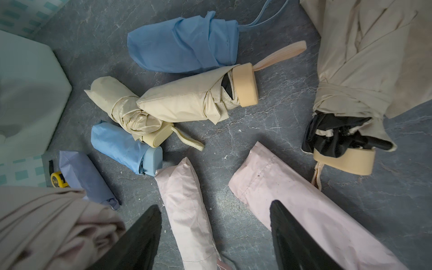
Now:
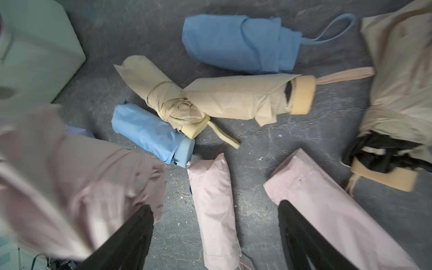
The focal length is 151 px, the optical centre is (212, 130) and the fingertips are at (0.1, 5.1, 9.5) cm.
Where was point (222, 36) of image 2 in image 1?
[159, 42]
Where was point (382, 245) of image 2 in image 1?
[357, 240]
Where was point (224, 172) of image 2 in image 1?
[188, 177]
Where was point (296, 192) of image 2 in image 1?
[257, 189]
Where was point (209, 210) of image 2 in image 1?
[177, 216]
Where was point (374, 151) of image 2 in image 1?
[325, 133]
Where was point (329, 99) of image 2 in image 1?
[281, 83]
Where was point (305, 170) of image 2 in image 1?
[263, 164]
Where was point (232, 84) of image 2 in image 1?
[175, 88]
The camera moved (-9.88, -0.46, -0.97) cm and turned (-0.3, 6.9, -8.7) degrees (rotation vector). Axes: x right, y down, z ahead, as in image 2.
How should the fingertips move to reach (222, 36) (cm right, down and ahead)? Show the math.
Same point in image 1: (159, 42)
Lens distortion: small
Without the rotation = (159, 42) rotated by (0.3, -6.9, 8.7) degrees = (152, 28)
Disparity in x = 152 - 222 = -70 px
Pixels from centre = 152 - 212 = -60 px
Depth = (focal length * move right - pixels from centre * move ahead) / disparity = (151 * (-9.88) - (-60) * (-0.97)) / (-70) = (-1491.88 - 58.2) / (-70) = -1550.08 / (-70) = 22.1 cm
Right of the camera ~ 1.5 cm
Down from the camera ~ -12.9 cm
Offset = (right, down, depth) - fingertips = (1.5, -12.9, 22.1) - (0.1, 5.1, 9.5) = (1.4, -18.0, 12.6) cm
Would the fingertips close on that exact spot? no
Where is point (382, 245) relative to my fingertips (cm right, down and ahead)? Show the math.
Same point in image 1: (357, 240)
Lens distortion: small
Without the rotation = (357, 240) rotated by (0.3, -6.9, 8.7) degrees = (309, 246)
Disparity in x = 309 - 382 = -73 px
Pixels from centre = 309 - 212 = 97 px
Depth = (focal length * move right - pixels from centre * move ahead) / disparity = (151 * (-9.88) - 97 * (-0.97)) / (-73) = (-1491.88 - (-94.09)) / (-73) = -1397.79 / (-73) = 19.1 cm
Right of the camera ~ 21.6 cm
Down from the camera ~ 13.6 cm
Offset = (right, down, depth) - fingertips = (21.6, 13.6, 19.1) - (0.1, 5.1, 9.5) = (21.5, 8.5, 9.6) cm
Would the fingertips close on that exact spot? no
